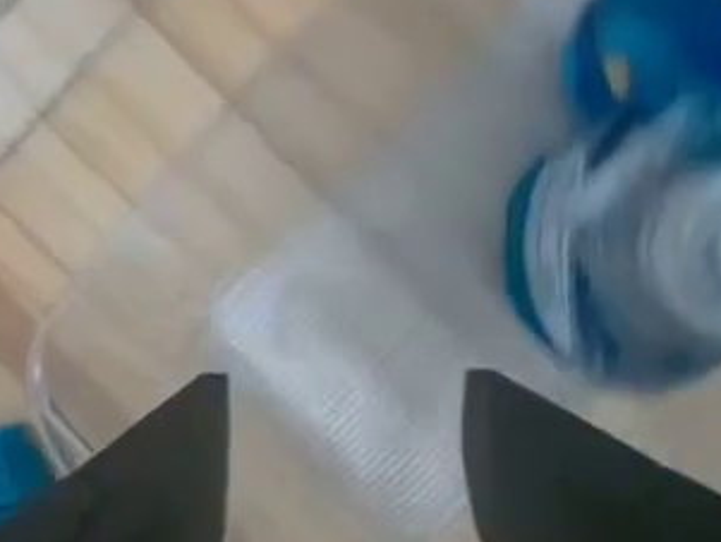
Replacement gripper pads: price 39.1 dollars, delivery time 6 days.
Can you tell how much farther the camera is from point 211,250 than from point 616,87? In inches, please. Approximately 2.5 inches.
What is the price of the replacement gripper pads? The replacement gripper pads cost 39.1 dollars.
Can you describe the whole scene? A blurry view looks down on a light wood-patterned surface, with a pale ribbed item in the middle and a blue and clear object on the right. Two dark gripper fingers come in from the bottom, and a bit of blue and a clear curved edge show at the lower left.
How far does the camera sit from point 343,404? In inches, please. Approximately 11.5 inches.
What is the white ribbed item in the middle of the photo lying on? It seems to be lying on a light wooden surface with a plank pattern.
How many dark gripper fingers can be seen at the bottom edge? Two
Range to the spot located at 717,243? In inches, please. Approximately 5.6 inches.
